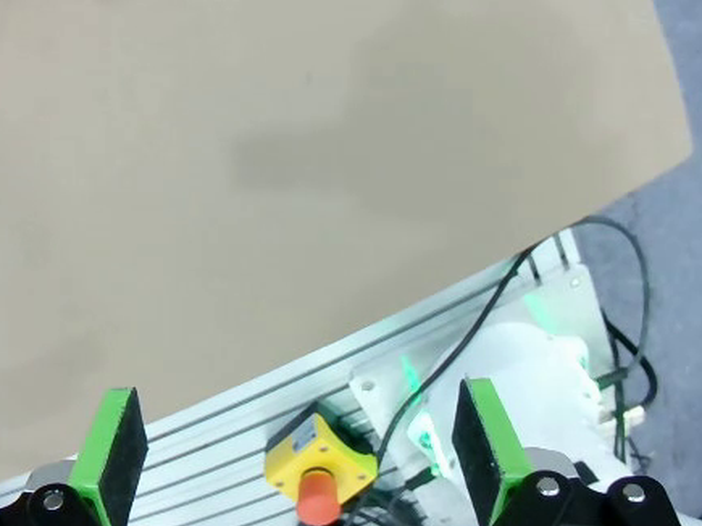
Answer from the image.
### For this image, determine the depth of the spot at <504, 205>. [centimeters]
34.5 centimeters

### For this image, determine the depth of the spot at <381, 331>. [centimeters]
52.2 centimeters

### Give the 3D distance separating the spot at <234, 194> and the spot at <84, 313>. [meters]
0.124 meters

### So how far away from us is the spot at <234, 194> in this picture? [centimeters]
32.2 centimeters

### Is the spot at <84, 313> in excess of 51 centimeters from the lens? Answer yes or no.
No

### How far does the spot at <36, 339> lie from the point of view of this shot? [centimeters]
34.3 centimeters

